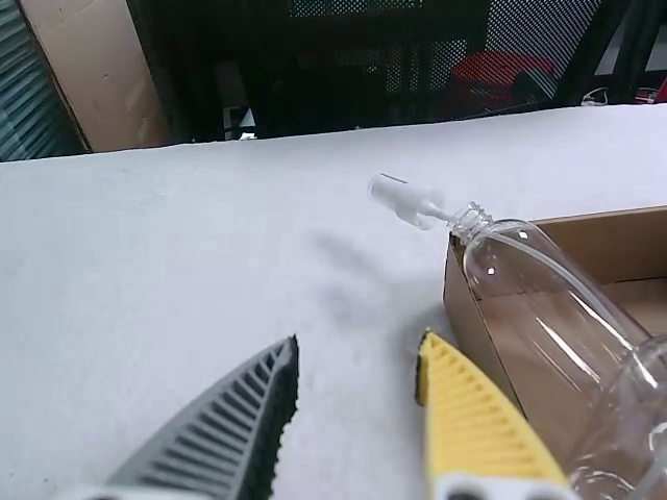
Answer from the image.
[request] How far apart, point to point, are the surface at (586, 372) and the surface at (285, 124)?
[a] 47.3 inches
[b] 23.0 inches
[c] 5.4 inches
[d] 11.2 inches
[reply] b
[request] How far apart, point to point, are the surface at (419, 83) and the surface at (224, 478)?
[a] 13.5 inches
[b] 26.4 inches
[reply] b
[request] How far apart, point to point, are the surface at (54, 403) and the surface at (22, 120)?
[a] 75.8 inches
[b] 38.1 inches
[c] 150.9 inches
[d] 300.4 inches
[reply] b
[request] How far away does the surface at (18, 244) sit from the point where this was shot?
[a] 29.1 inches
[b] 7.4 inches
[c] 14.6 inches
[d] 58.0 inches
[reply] c
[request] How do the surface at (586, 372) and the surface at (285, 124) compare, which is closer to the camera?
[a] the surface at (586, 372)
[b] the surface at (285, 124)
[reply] a
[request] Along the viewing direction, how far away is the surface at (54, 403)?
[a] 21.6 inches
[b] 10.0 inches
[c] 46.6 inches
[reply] b
